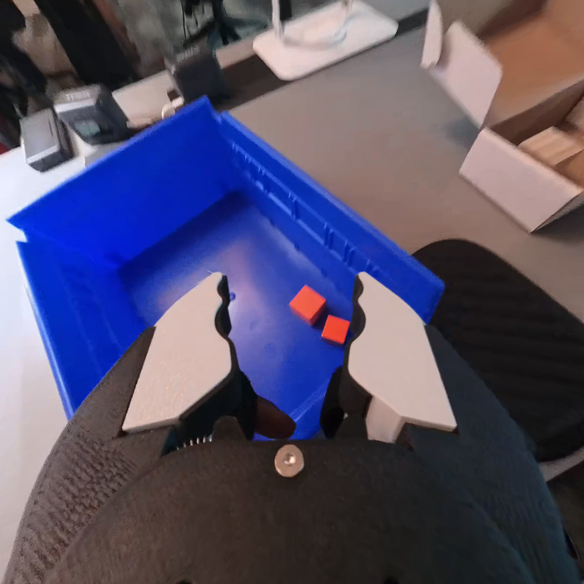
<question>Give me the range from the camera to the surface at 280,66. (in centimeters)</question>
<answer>42.3 centimeters</answer>
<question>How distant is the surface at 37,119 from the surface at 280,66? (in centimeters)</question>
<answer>42.5 centimeters</answer>
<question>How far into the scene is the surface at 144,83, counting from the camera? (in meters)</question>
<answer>0.463 meters</answer>
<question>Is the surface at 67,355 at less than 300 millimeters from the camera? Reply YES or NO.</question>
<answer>YES</answer>
